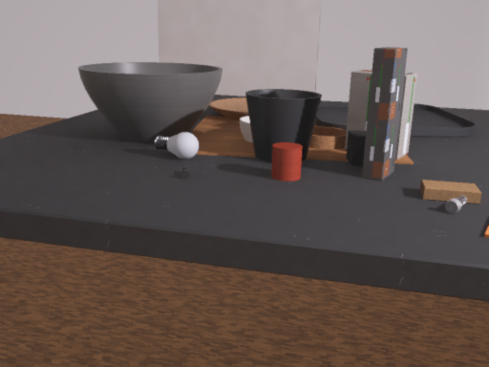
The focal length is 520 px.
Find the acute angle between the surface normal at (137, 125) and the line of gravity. 53°
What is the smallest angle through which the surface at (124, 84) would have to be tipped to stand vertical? 14°
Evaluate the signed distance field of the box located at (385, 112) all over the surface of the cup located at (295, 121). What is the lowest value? 67 mm
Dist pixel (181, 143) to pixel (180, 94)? 76 mm
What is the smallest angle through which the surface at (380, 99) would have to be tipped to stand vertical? 0°
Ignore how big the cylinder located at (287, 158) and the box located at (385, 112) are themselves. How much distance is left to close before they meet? 67 mm
